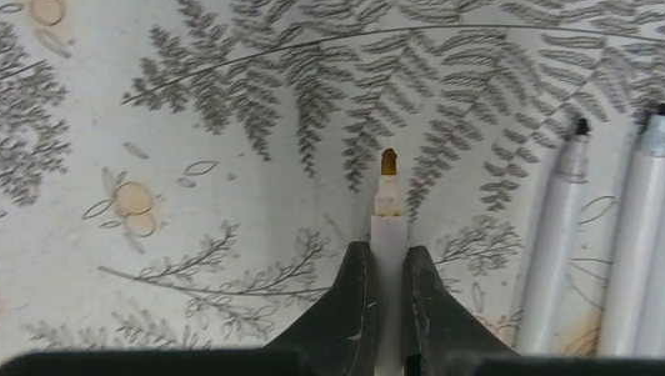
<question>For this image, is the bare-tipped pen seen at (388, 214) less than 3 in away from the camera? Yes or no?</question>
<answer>no</answer>
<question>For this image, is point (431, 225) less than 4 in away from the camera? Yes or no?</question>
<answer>no</answer>
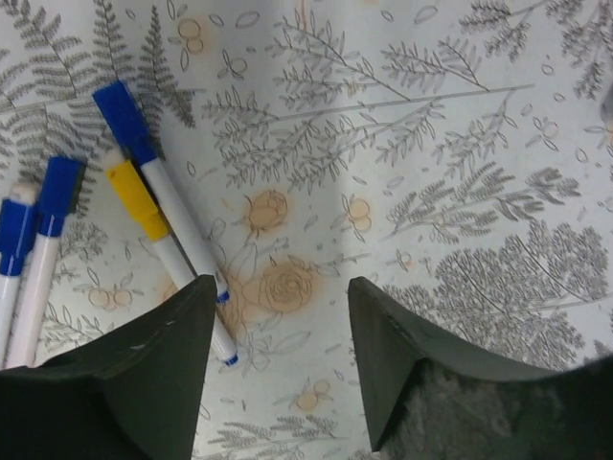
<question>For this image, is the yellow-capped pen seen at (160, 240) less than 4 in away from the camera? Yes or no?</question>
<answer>no</answer>
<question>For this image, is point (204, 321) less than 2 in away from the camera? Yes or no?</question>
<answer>no</answer>
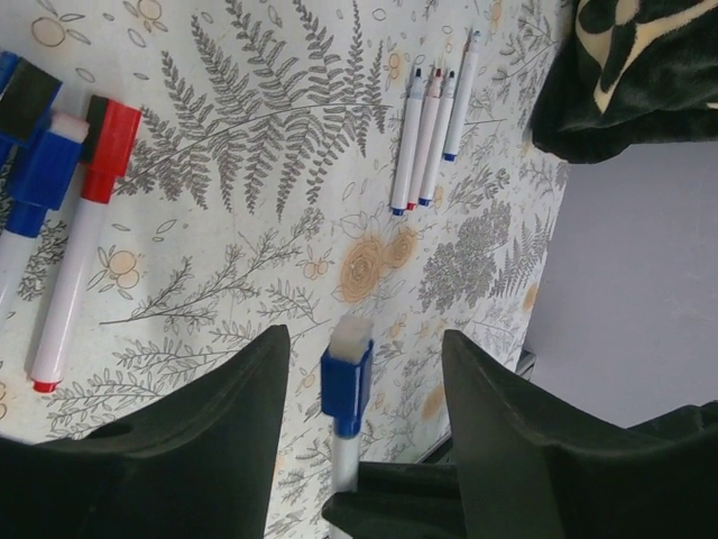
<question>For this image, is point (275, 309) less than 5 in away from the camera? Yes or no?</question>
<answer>no</answer>
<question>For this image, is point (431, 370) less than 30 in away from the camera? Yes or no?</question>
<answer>yes</answer>
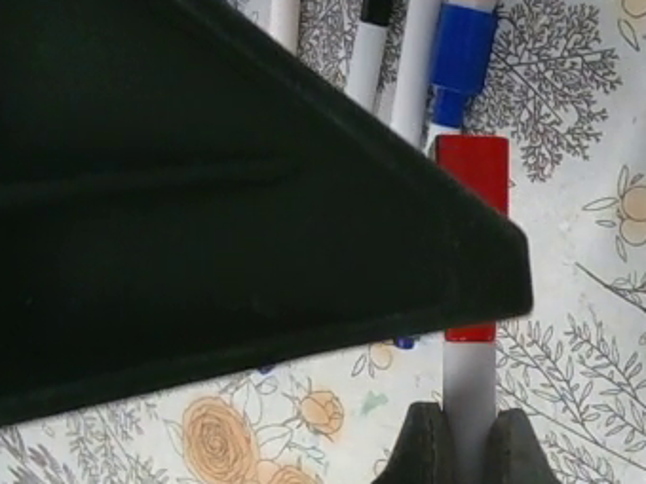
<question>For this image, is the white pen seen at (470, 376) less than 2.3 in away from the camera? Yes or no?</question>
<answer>no</answer>
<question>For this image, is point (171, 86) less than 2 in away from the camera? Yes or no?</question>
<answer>no</answer>
